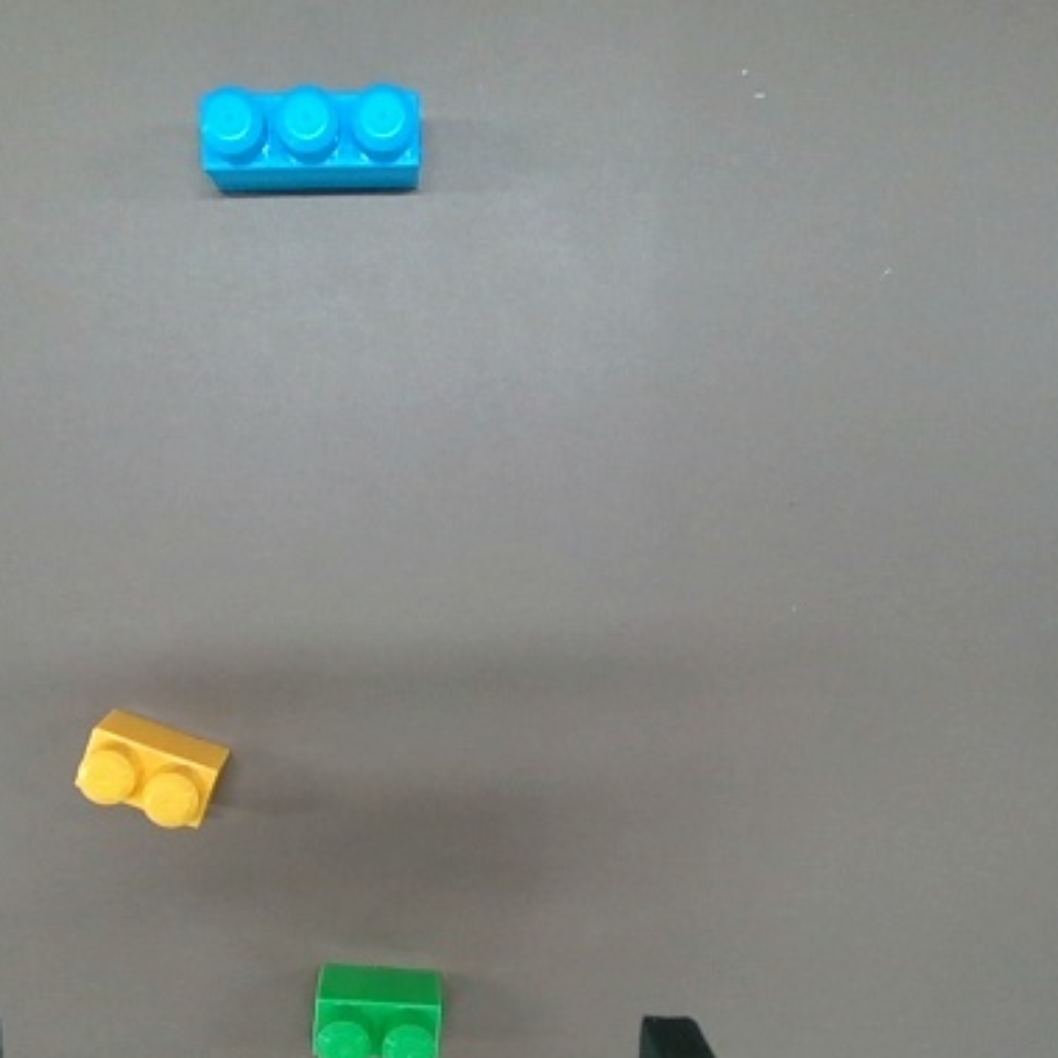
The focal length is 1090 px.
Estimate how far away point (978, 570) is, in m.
0.535
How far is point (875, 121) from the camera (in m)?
0.497
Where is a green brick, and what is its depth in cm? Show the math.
Pixel: (375, 1011)
Opposite edges: (316, 1016), (439, 1024)
Apparent size = √((439 − 316)² + (1024 − 1016)²) = 123 px
True size ≈ 6.0 cm
Depth = focal length × true size ÷ apparent size = 1090 × 6.0 ÷ 123 = 53.2 cm
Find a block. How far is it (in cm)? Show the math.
Pixel: (308, 138)
Opposite edges: (202, 138), (420, 138)
Apparent size = 420 − 202 = 218 px
True size ≈ 9.2 cm
Depth = focal length × true size ÷ apparent size = 1090 × 9.2 ÷ 218 = 46.0 cm
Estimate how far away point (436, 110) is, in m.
0.495
